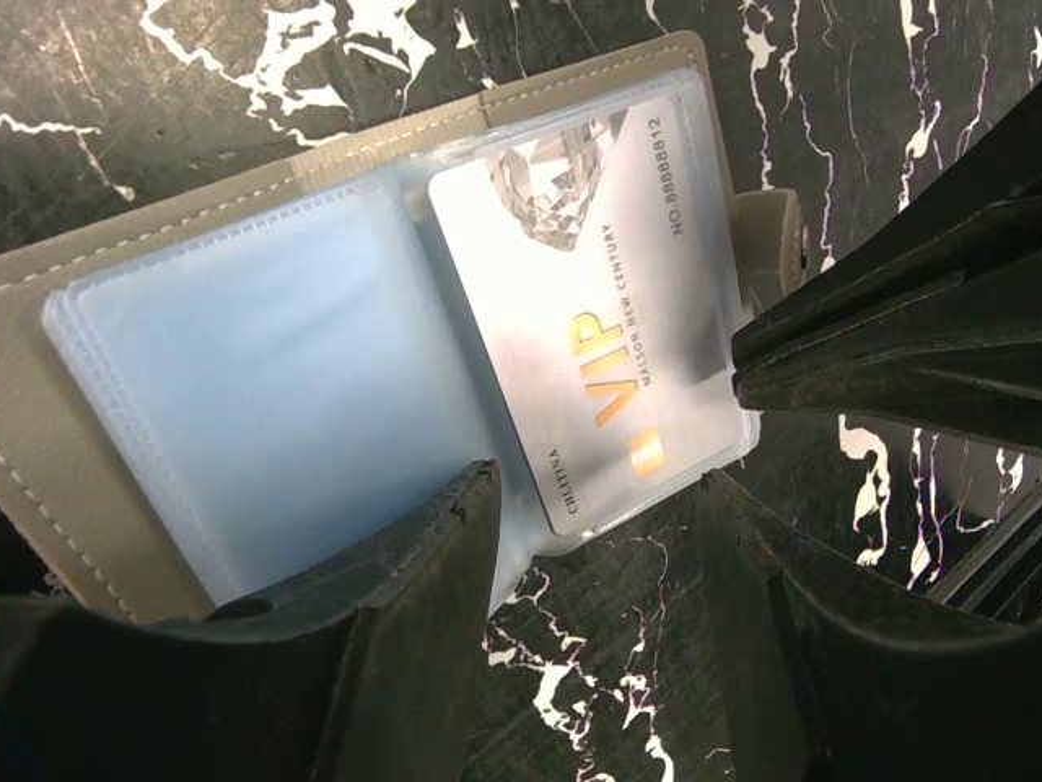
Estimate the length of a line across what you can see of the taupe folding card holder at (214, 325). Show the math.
True span ≈ 15.7 cm
Opposite edges: (6, 511), (798, 240)
Span in the image = √((798 − 6)² + (511 − 240)²) = 837 px
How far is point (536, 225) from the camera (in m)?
0.139
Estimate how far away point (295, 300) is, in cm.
10.7
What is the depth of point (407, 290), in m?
0.123
